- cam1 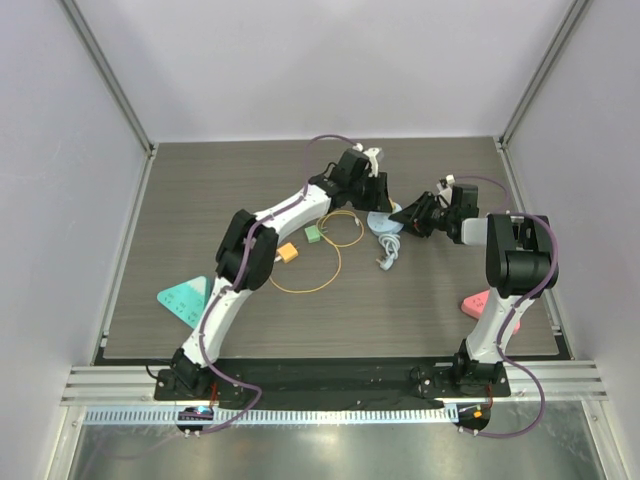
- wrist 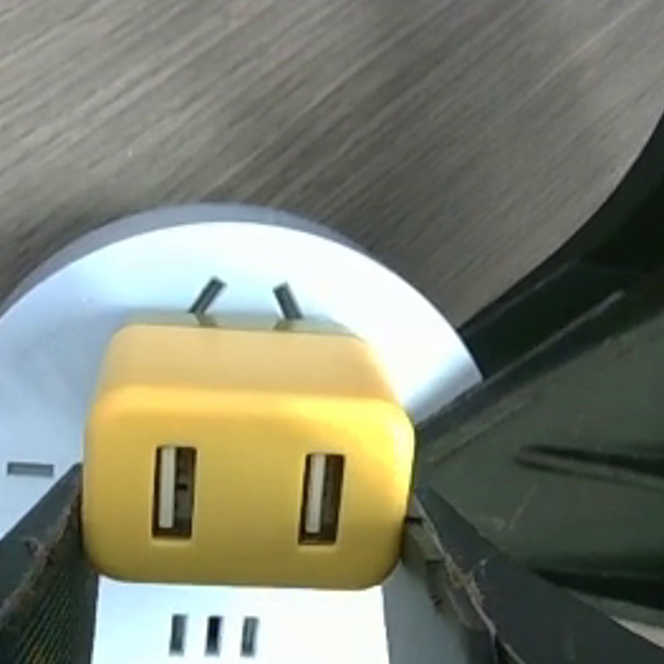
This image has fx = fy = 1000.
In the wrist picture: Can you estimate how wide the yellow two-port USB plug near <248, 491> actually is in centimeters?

From the image, the width of the yellow two-port USB plug near <248, 491> is estimated at 4.1 cm.

